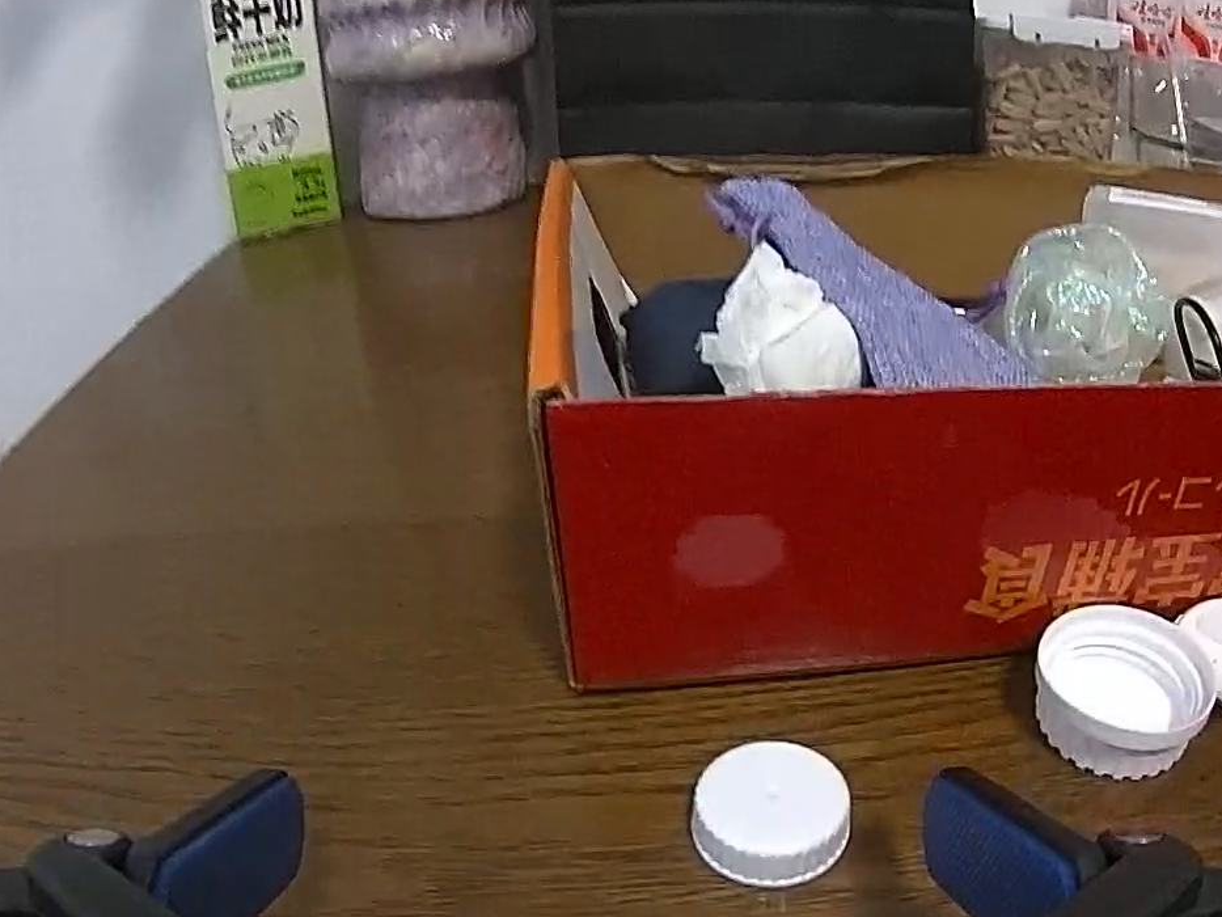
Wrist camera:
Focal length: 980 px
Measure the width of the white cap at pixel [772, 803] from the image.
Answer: ~2.9 centimetres
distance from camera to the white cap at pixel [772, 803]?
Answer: ~17.5 centimetres
